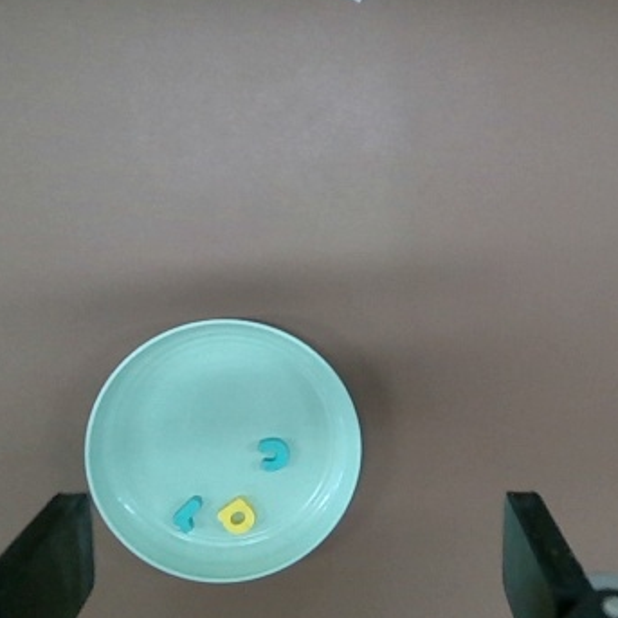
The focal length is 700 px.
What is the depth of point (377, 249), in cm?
53.0
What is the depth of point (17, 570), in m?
0.117
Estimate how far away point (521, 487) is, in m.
0.555
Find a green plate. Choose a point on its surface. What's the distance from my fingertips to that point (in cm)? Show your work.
Where the fingertips would meet: pixel (300, 507), depth ~ 16.4 cm
Green plate: pixel (181, 417), depth ~ 52.3 cm
Forward = object depth - fingertip depth = 52.3 - 16.4 = 35.9 cm
Right of the fingertips ~ -11.2 cm
Down from the fingertips ~ 6.8 cm
Straight-line distance = sqrt(forward**2 + right**2 + down**2) = sqrt(35.9**2 + (-11.2)**2 + 6.8**2) = 38.2 cm
